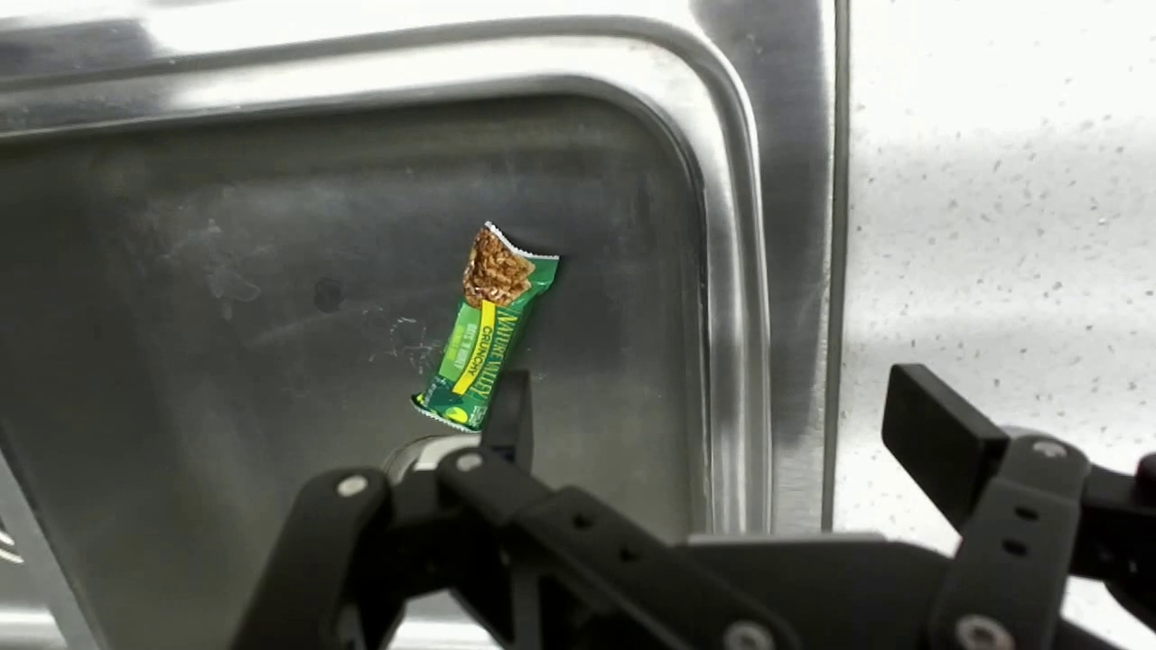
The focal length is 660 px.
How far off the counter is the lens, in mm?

It's 244 mm up.

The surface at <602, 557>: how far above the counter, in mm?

Its height is 178 mm.

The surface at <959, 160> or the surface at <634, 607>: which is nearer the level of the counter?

It's the surface at <959, 160>.

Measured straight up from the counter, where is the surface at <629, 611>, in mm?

Its height is 186 mm.

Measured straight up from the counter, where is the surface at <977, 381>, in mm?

It's 0 mm up.

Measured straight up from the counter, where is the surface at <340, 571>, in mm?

It's 180 mm up.

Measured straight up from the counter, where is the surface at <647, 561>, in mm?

It's 179 mm up.

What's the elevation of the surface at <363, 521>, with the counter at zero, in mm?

Its height is 169 mm.

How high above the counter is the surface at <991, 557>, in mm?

Its height is 175 mm.

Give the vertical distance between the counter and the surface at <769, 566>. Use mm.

Its height is 172 mm.

